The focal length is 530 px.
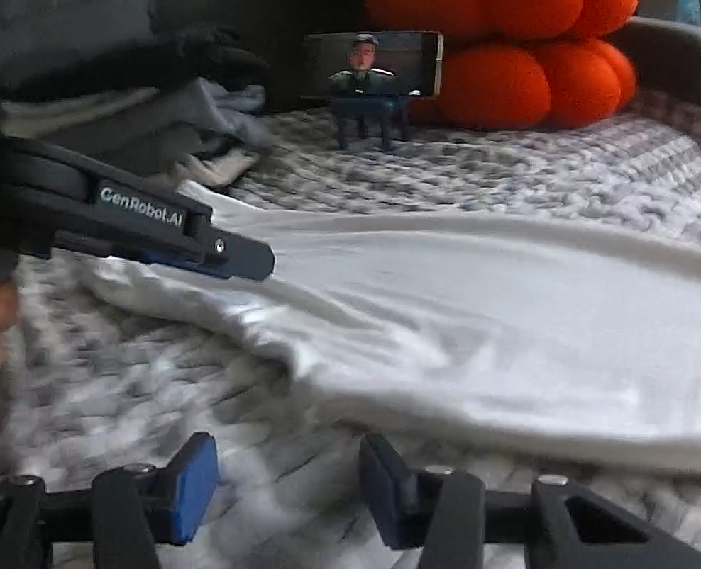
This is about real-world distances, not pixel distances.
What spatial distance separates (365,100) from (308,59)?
0.10 m

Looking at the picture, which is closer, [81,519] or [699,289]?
[81,519]

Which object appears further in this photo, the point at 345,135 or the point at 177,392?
the point at 345,135

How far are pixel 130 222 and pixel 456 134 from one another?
468 millimetres

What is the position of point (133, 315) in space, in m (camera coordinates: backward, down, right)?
(-0.290, 0.017, -0.126)

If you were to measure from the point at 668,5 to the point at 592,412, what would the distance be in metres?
1.80

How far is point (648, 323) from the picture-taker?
206 millimetres

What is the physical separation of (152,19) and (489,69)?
47.6 centimetres

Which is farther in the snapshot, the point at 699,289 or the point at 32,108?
the point at 32,108

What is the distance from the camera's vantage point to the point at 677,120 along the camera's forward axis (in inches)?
23.70

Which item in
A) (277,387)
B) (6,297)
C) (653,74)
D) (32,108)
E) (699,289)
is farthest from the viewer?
(653,74)

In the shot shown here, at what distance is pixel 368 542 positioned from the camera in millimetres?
137

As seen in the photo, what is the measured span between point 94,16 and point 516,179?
1.923ft

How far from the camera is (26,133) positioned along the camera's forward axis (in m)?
0.41

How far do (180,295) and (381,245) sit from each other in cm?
11.1

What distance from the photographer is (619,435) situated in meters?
0.15

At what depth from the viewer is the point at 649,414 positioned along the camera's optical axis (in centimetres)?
16.0

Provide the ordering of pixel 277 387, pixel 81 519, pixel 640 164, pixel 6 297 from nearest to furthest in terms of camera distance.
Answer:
pixel 81 519
pixel 6 297
pixel 277 387
pixel 640 164

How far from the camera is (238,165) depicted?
19.80 inches

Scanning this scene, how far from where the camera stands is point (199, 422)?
0.594 feet

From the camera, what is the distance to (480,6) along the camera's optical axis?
0.52 meters

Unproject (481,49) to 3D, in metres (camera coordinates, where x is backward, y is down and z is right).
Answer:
(-0.542, -0.264, 0.152)

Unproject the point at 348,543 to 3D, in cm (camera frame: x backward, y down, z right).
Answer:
(-13.7, 7.3, 0.1)
